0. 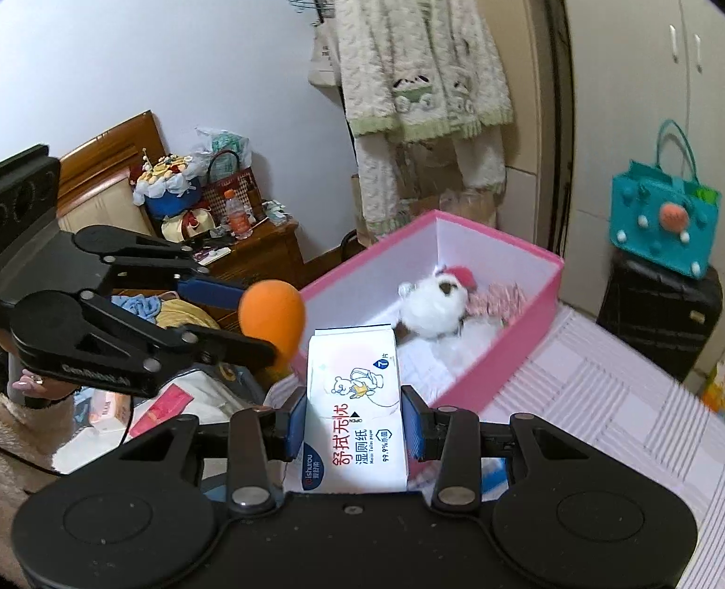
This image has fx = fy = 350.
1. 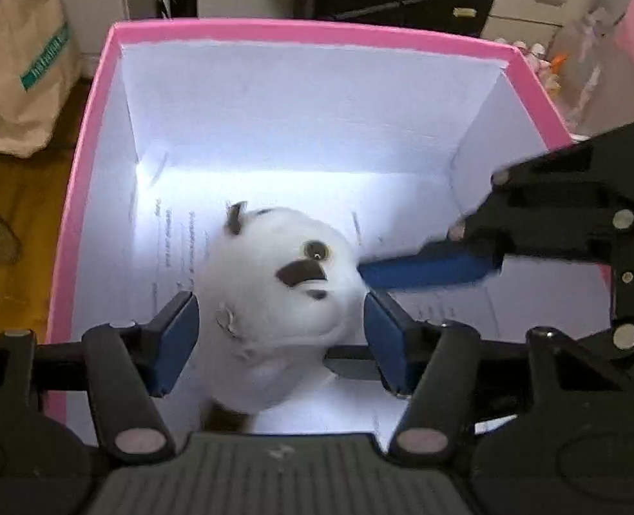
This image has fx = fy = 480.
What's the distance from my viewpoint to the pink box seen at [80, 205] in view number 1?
14.3cm

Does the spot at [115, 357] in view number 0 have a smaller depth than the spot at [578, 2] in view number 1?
Yep

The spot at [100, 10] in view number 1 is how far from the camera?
92.3cm

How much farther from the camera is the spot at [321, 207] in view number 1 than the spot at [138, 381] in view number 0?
14.8cm

